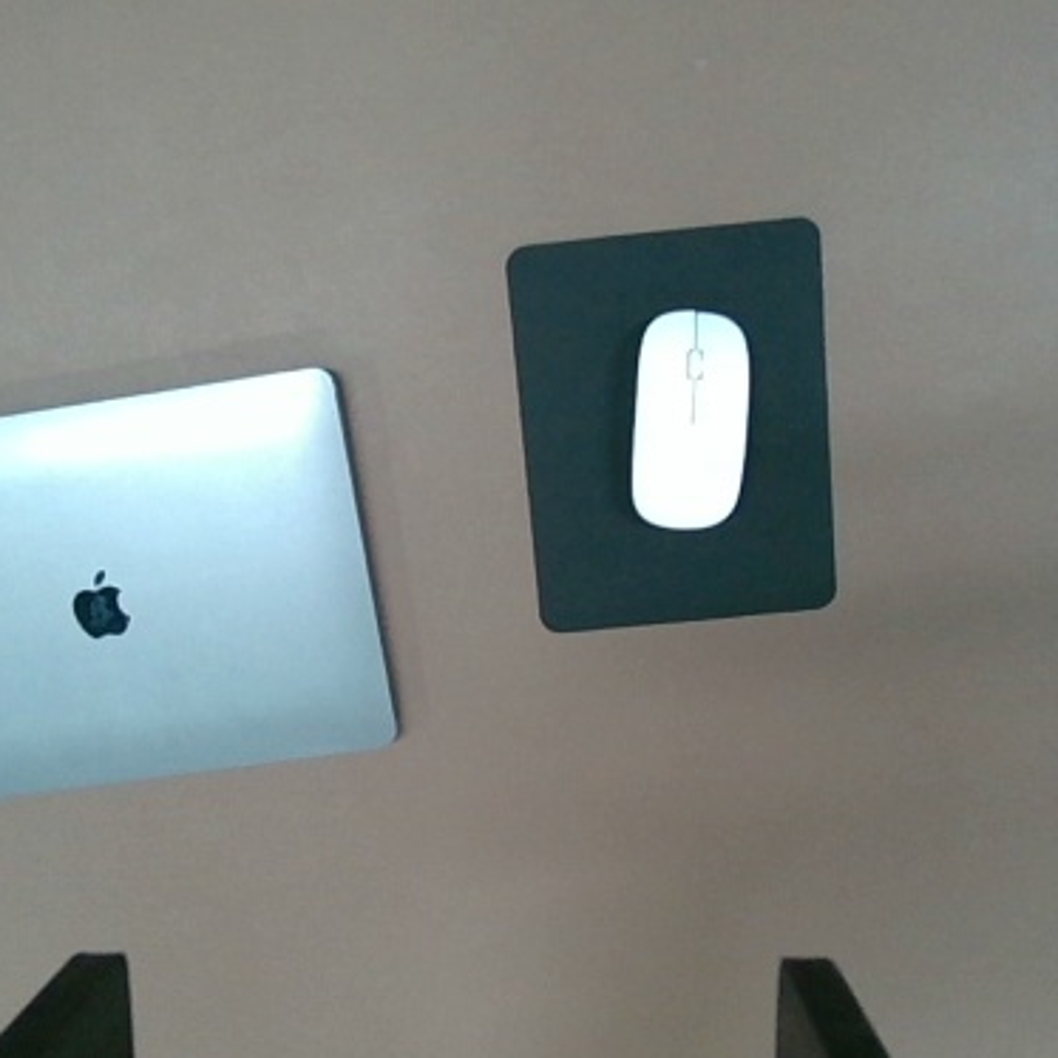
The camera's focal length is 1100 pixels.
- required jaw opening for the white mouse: 0.057 m
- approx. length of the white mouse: 0.112 m
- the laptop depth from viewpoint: 0.609 m
